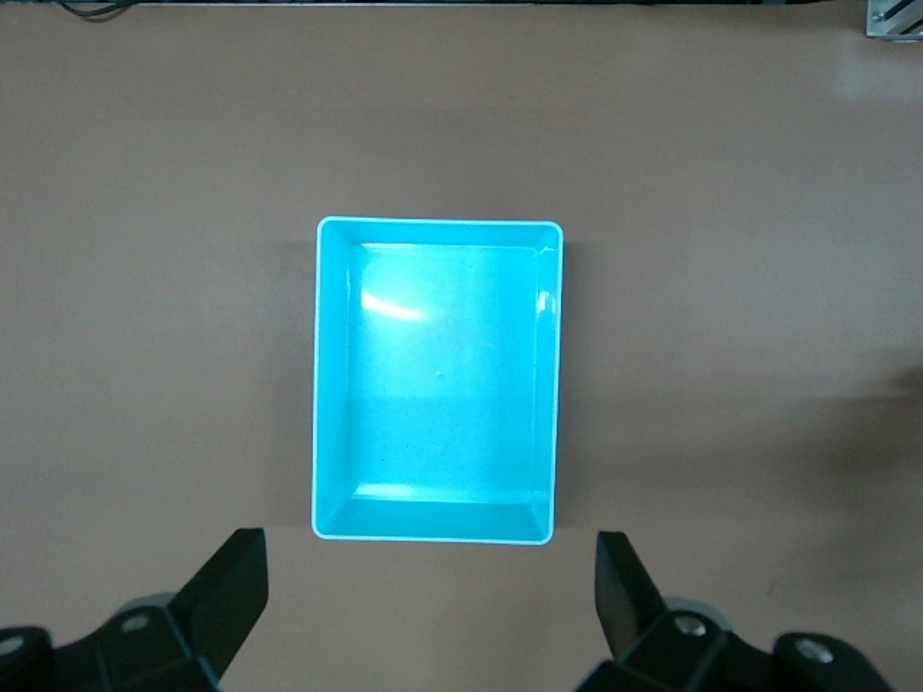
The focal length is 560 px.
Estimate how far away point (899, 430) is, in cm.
65.5
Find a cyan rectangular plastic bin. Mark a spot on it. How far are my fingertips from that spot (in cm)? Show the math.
Where the fingertips would meet: pixel (430, 563), depth ≈ 16.4 cm
Cyan rectangular plastic bin: pixel (437, 338), depth ≈ 65.1 cm
Ahead = object depth - fingertip depth = 65.1 - 16.4 = 48.7 cm
Right of the fingertips ≈ -2.3 cm
Down from the fingertips ≈ -7.9 cm
Straight-line distance = √(ahead² + right² + down²) = √(48.7² + (-2.3)² + (-7.9)²) = 49.4 cm
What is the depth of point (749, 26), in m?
0.638
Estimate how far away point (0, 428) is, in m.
0.652
